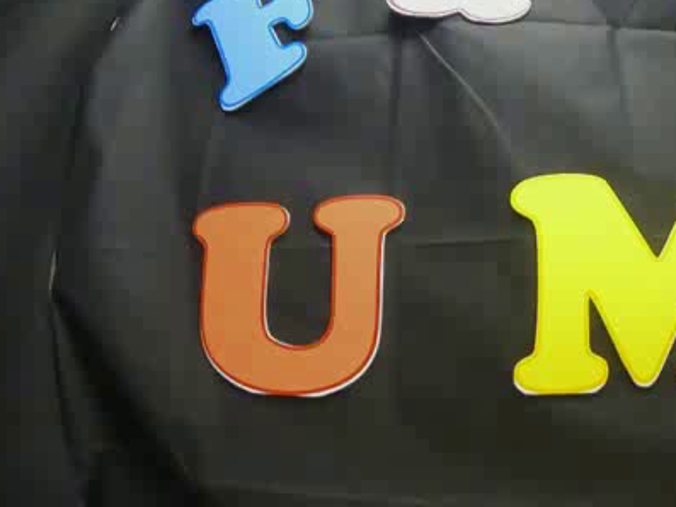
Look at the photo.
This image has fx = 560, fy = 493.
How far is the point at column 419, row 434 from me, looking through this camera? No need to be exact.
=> I'd estimate 61 cm.
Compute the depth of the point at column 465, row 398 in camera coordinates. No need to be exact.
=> I'd estimate 60 cm.
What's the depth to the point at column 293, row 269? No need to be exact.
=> The depth is 73 cm.
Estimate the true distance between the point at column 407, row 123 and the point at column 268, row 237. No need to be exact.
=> I get 26 cm.
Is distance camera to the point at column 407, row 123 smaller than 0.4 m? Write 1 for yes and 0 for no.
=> 0
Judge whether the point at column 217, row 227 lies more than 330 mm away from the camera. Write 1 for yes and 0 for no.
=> 1
